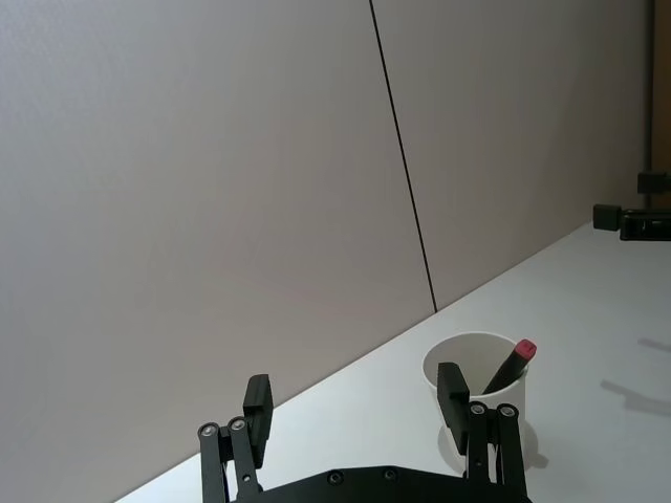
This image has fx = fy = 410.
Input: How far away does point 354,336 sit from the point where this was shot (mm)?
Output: Maybe 560mm.
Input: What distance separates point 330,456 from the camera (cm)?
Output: It's about 42.6cm away.
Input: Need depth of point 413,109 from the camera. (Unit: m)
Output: 0.538m or so.
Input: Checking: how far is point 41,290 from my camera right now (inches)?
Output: Its depth is about 14.7in.
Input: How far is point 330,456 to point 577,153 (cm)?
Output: I get 63.8cm.
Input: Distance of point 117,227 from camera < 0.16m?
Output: No
